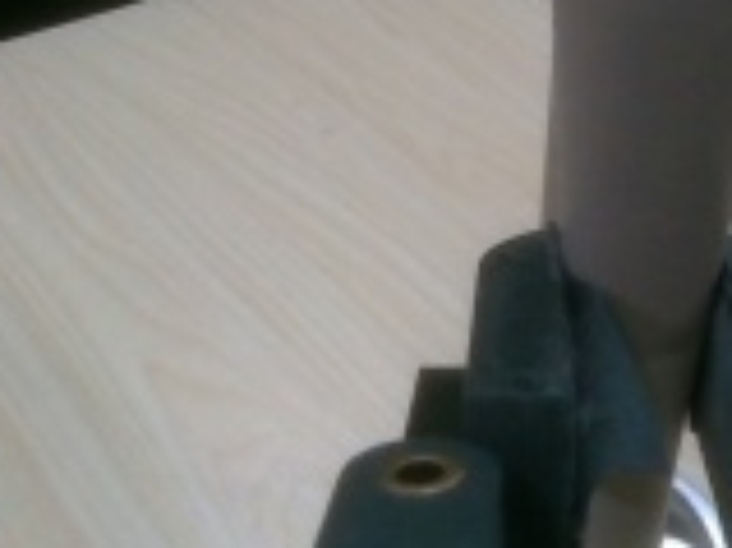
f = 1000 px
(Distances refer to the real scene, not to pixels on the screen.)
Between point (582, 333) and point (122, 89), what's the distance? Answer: 509 millimeters
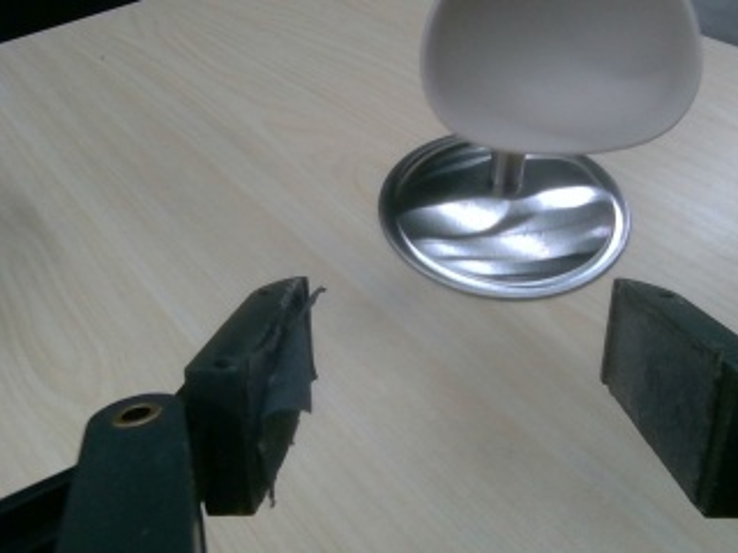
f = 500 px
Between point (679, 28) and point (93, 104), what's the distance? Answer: 396 millimeters
